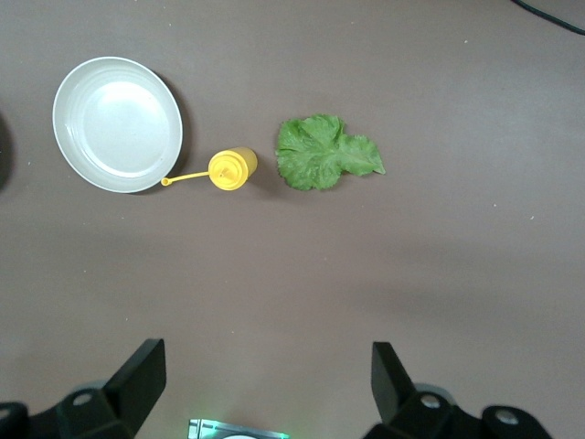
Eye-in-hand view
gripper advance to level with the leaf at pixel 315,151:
0.39 meters
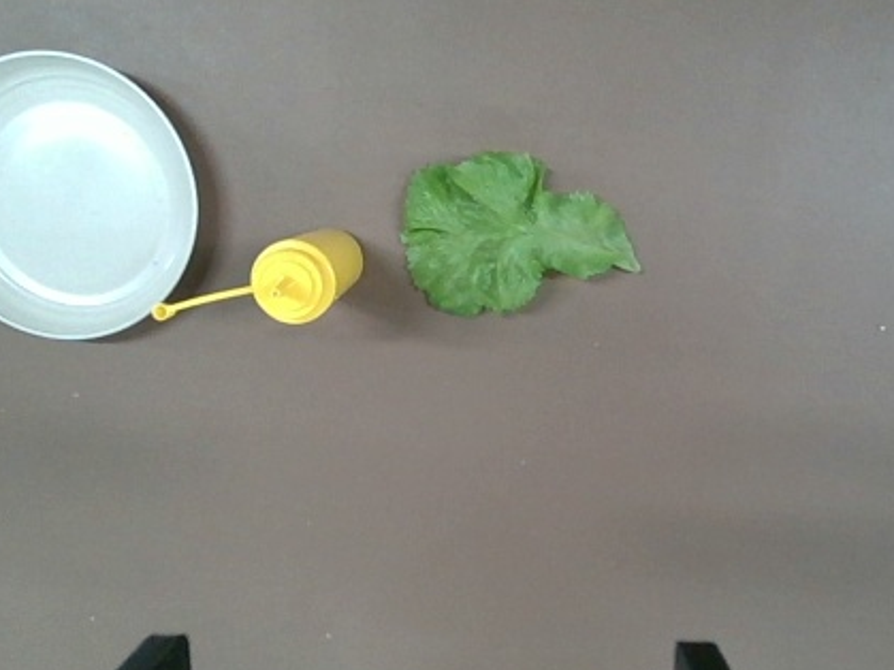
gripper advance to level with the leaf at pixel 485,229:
0.44 meters
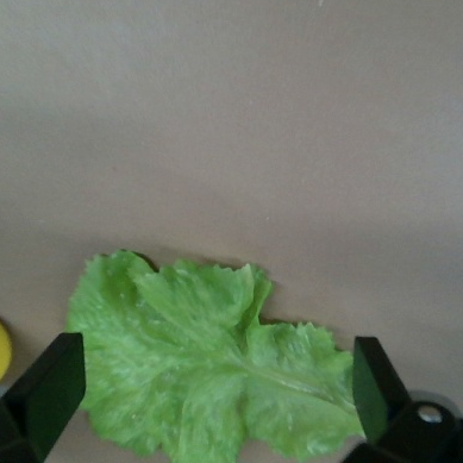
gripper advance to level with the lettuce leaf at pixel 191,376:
0.07 meters
